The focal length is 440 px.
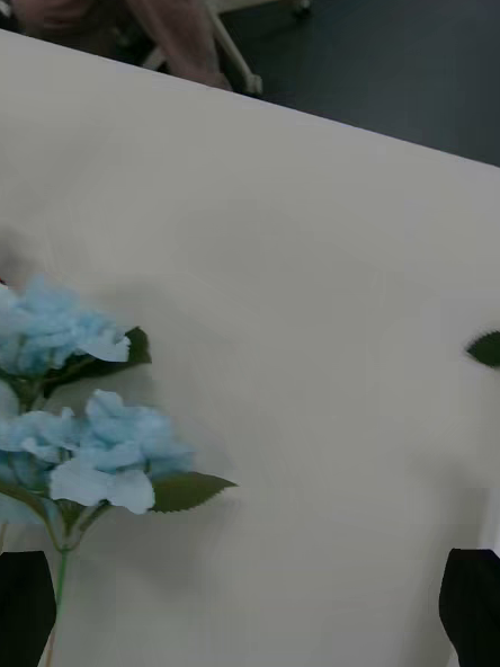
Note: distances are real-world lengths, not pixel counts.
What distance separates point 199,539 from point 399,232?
12.07 inches

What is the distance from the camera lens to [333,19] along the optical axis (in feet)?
5.293

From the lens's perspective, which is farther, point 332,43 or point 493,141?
point 332,43

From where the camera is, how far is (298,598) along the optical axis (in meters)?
0.309

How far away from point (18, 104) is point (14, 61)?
8.8cm

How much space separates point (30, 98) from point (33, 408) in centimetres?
44.0

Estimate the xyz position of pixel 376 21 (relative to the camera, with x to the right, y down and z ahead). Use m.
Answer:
(0.440, -1.084, 1.567)

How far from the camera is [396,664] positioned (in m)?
0.285

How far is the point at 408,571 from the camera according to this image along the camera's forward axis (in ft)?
0.991

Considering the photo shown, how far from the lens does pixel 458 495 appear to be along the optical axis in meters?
0.313

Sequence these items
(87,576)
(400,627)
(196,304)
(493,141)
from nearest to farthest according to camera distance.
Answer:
1. (400,627)
2. (87,576)
3. (196,304)
4. (493,141)

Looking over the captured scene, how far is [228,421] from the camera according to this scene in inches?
14.36

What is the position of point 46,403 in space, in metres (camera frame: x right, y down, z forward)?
(-0.189, 0.065, 0.402)

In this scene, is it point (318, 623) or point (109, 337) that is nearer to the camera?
point (318, 623)

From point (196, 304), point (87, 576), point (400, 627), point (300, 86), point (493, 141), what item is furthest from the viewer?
point (300, 86)

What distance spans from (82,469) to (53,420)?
0.137 ft

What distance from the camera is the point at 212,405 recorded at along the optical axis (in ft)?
1.222

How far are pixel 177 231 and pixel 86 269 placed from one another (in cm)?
10.2

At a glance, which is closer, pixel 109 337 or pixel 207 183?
pixel 109 337

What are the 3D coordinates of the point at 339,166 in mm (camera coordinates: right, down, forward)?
(86, -162, 434)

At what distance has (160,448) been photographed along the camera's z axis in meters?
0.302

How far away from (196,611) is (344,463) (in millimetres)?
154

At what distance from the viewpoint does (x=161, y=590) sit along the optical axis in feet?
1.074
